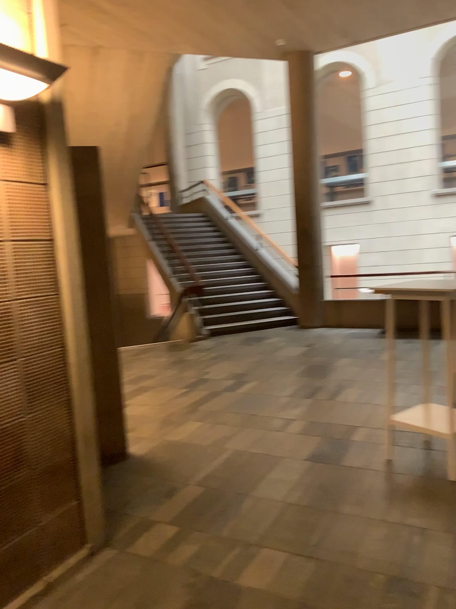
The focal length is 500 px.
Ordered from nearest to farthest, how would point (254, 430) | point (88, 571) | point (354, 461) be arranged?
1. point (88, 571)
2. point (354, 461)
3. point (254, 430)

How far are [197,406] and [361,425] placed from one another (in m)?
1.57

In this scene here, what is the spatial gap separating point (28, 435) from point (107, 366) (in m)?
1.47

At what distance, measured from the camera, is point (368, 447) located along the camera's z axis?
3615 millimetres

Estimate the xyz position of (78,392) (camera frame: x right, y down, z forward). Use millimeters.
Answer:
(-730, 435, 2447)

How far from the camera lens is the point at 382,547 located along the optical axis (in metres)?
2.43

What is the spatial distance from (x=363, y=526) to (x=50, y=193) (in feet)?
7.47

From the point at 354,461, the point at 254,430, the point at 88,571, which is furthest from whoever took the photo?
the point at 254,430

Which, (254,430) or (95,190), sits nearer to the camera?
(95,190)

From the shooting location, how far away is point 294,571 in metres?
2.29

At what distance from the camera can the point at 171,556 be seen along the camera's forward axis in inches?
97.0

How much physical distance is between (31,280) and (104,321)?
4.66 feet

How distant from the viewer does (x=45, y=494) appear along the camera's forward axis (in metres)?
2.29

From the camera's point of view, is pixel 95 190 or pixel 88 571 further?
pixel 95 190

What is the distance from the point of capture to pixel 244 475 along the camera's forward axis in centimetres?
330

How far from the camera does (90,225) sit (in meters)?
3.45

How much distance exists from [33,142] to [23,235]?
42cm

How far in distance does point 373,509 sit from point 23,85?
105 inches

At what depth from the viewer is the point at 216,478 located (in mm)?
3285

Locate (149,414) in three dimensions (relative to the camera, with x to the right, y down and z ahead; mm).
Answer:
(-738, 1033, 4695)

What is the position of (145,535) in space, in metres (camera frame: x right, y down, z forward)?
(-0.44, 1.22, 2.66)

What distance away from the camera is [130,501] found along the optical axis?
303cm
